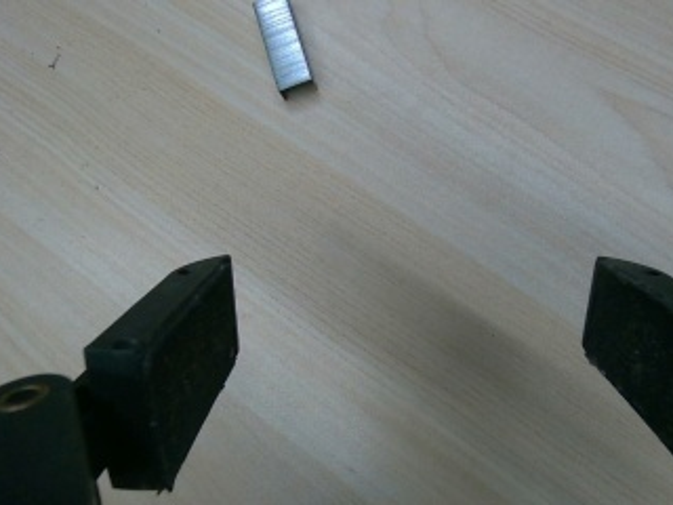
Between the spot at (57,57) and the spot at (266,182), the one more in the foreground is the spot at (266,182).
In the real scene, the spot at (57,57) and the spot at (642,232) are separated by 0.220 metres, point to point.
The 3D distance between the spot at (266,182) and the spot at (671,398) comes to 0.129 metres.
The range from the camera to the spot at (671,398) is 0.069 metres.
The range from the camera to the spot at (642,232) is 0.133 metres.
